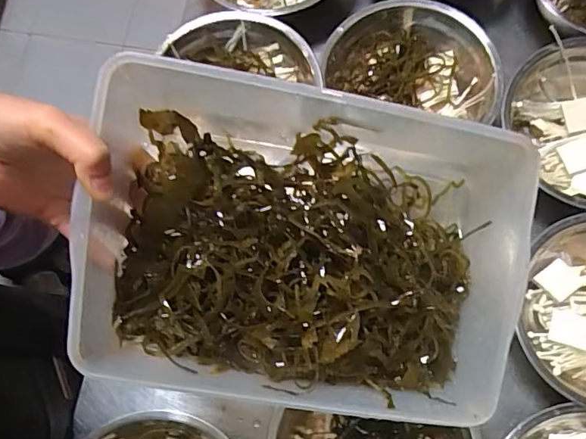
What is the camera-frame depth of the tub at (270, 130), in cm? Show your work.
Opposite edges: (73, 207), (526, 287)
Physical size parallel to the image plane ~ 31.5 cm
Size in the image = sqrt((526 - 73)**2 + (287 - 207)**2) = 460 px
Focal length ~ 500 px
Distance from the camera = focal length * physical size / size in the image = 500 * 31.5 / 460 = 34.2 cm
